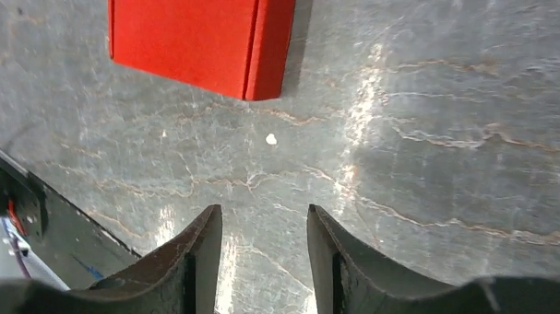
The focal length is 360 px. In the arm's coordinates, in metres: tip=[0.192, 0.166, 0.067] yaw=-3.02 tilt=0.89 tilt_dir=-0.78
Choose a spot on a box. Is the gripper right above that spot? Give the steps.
Box: at (201, 17)
Going straight down, the gripper lands at: (328, 182)
Gap right in the picture ≈ -0.062 m
Gap up in the picture ≈ 0.086 m
Picture right, in the arm's axes = (cos(yaw), sin(yaw)) = (cos(-3.02), sin(-3.02)) = (-0.993, -0.121)
Picture up, in the arm's axes = (-sin(yaw), cos(yaw)) = (0.121, -0.993)
Move = gap right × picture right + gap up × picture up = -0.062 × (-0.993, -0.121) + 0.086 × (0.121, -0.993) = (0.072, -0.078) m
New position = tip + move = (0.192, 0.166) + (0.072, -0.078) = (0.264, 0.088) m
Length of the move = √(0.072² + (-0.078)²) = 0.106 m
Lined up (within 0.02 m)? 0.106 ≥ 0.02, so no
